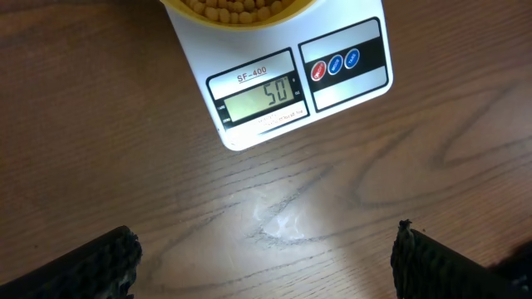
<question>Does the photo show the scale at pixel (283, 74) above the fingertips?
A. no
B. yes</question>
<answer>B. yes</answer>
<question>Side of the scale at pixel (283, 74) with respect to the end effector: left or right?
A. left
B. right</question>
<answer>B. right</answer>
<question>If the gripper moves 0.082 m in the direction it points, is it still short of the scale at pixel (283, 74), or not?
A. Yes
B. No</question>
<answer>A. Yes</answer>
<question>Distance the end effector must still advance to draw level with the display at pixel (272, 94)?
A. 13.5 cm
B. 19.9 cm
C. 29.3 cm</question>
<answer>A. 13.5 cm</answer>
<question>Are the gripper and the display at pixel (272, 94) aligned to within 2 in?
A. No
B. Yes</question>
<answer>B. Yes</answer>
